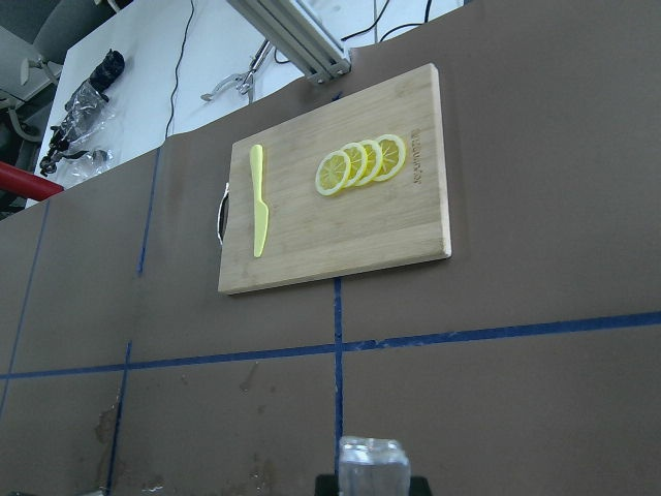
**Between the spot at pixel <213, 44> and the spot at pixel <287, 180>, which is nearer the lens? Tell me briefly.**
The spot at pixel <287, 180>.

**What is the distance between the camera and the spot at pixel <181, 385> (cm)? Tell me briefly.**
About 66.7 centimeters.

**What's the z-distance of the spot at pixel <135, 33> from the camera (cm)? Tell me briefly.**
I'd say 135.5 centimeters.

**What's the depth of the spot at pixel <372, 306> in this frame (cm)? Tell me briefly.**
53.0 centimeters, roughly.

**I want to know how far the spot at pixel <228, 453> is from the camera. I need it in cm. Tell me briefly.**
Estimated at 58.3 centimeters.

